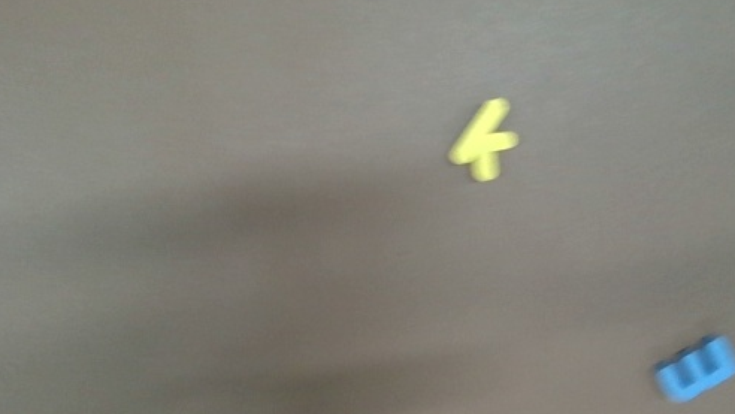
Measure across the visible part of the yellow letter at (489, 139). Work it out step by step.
Real span ≈ 2.1 cm
Opposite edges: (468, 124), (505, 150)
Span in the image = √((505 − 468)² + (150 − 124)²) = 45 px
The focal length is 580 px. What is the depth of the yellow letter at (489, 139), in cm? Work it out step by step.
Depth = focal length × real span / span in the image = 580 × 2.1 / 45 = 27.1 cm
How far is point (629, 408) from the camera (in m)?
0.310
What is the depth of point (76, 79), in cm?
25.8
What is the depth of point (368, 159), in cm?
27.2
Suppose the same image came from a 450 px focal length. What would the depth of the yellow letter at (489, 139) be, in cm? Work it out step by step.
Depth = focal length × real span / span in the image = 450 × 2.1 / 45 = 21.0 cm
